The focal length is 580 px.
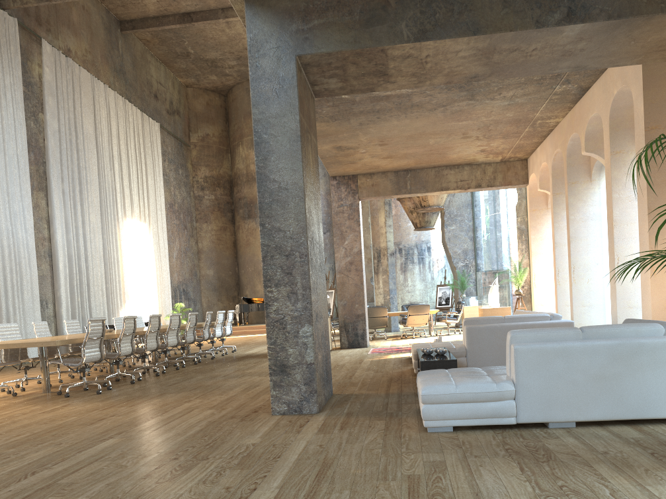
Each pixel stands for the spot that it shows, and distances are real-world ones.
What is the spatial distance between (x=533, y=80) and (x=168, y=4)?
54.1 feet

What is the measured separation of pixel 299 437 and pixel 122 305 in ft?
53.8

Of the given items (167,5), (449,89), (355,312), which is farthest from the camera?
(167,5)

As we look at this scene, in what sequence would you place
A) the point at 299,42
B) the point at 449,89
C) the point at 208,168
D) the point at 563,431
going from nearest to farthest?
the point at 563,431
the point at 299,42
the point at 449,89
the point at 208,168

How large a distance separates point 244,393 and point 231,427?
2001 mm

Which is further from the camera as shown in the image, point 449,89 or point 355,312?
point 355,312

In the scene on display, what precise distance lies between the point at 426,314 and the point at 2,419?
1078 centimetres

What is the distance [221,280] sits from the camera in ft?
92.0

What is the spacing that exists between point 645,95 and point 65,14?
672 inches

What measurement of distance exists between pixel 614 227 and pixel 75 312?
14.2 metres

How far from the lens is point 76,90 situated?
18.0m

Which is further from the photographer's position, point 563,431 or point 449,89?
point 449,89

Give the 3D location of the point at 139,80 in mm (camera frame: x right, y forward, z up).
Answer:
(-7336, 23182, 6327)

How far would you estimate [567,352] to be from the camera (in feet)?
13.5

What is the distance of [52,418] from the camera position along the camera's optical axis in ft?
19.3

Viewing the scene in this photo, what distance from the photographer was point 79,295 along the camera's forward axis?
1676cm

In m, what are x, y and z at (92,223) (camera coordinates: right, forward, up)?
(-7.34, 18.07, 0.77)

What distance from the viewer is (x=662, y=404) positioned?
4001mm

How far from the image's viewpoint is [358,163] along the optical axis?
12.2 m

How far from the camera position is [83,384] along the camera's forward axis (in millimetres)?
7718

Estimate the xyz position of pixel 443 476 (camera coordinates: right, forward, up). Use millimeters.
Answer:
(616, 3101, -1257)

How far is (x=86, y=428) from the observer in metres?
5.16

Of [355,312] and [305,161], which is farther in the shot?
[355,312]
